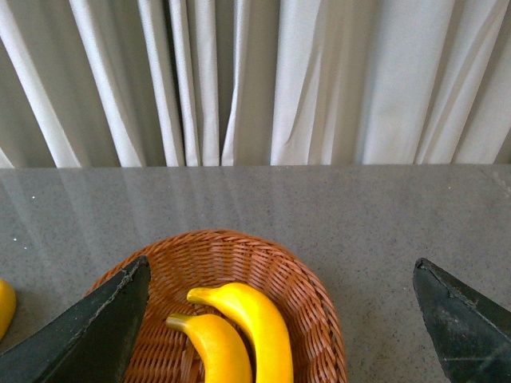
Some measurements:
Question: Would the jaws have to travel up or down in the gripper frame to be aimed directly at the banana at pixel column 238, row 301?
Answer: In the gripper frame, pointing straight at the banana at pixel column 238, row 301 requires the gripper to move down.

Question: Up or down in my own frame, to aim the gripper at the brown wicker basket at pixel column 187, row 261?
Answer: In gripper coordinates, the vertical direction toward the brown wicker basket at pixel column 187, row 261 is down.

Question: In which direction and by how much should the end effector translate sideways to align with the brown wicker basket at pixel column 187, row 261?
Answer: I need to move sideways to line up with the brown wicker basket at pixel column 187, row 261, and the move is 8.8 centimeters to the left.

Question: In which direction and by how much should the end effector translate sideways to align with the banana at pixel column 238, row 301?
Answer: I need to move sideways to line up with the banana at pixel column 238, row 301, and the move is 2.5 centimeters to the left.

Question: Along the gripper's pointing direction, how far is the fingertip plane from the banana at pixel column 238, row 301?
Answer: Only counting the approach direction, the banana at pixel column 238, row 301 is forward of the fingertip plane by 14.1 centimeters.

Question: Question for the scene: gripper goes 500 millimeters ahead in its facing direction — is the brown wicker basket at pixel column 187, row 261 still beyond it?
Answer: No

